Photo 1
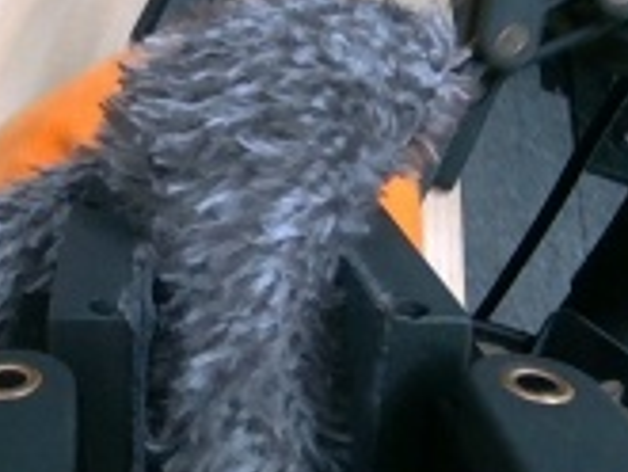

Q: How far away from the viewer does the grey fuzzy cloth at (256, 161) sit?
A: 9.1 cm
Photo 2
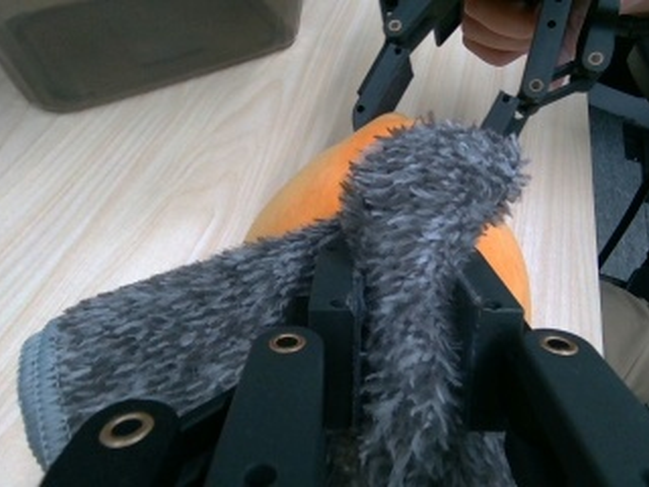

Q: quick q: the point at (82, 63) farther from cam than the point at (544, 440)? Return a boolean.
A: true
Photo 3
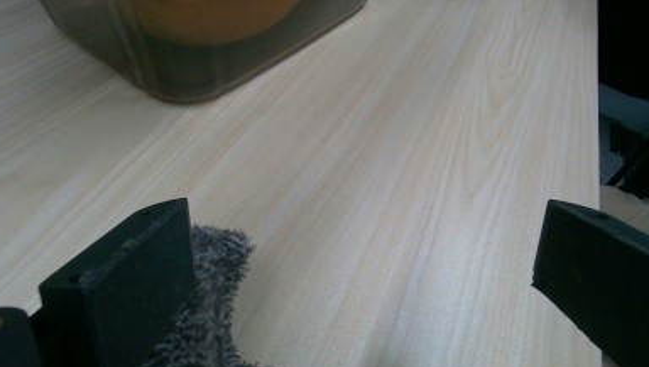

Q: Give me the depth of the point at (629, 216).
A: 32.8 cm
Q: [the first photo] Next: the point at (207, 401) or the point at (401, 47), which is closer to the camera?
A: the point at (207, 401)
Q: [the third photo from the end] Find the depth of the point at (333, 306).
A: 9.0 cm
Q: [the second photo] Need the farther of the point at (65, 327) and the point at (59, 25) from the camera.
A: the point at (59, 25)
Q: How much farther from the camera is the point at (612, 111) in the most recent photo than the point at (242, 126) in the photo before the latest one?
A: 102.5 cm
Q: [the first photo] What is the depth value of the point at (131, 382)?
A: 7.7 cm
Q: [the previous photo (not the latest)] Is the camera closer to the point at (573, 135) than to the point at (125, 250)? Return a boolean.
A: false
